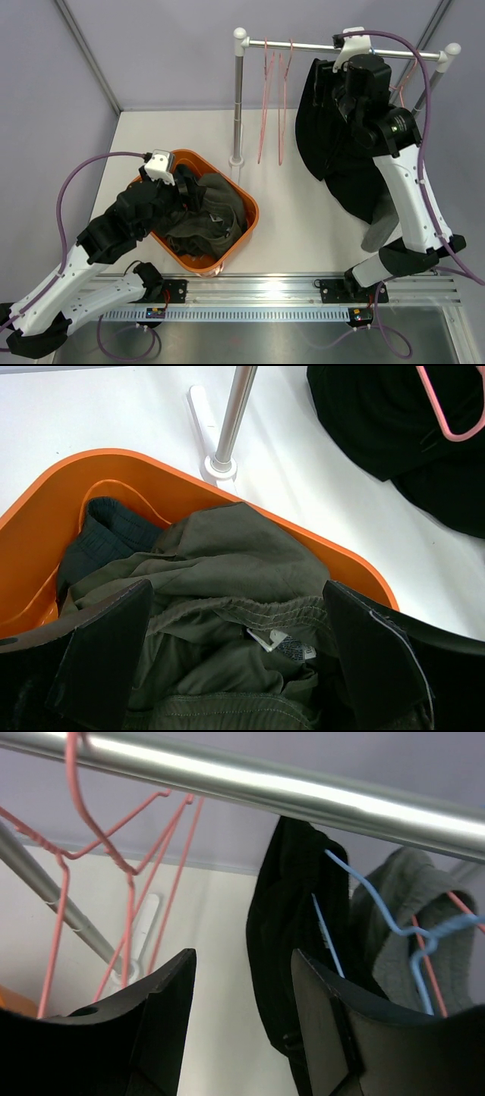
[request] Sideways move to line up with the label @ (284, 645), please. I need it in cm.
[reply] Estimate: 4.4cm right.
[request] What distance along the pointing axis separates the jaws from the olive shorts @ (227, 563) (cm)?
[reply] I'd say 8.7cm.
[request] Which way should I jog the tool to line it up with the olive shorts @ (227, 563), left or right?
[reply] Hmm, left.
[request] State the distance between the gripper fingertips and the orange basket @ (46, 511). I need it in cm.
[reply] approx 24.9cm
